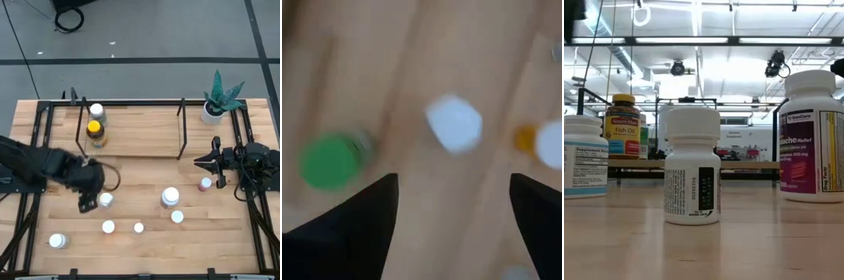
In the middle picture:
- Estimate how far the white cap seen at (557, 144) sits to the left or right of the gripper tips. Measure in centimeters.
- right by 10.9 centimeters
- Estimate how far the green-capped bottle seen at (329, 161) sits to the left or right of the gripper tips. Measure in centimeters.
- left by 9.4 centimeters
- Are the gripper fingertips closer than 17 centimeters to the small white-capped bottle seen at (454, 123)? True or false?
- true
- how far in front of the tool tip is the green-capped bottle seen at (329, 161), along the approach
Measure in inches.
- roughly 3.4 inches
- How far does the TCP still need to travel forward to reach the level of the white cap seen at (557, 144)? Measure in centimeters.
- roughly 13.4 centimeters
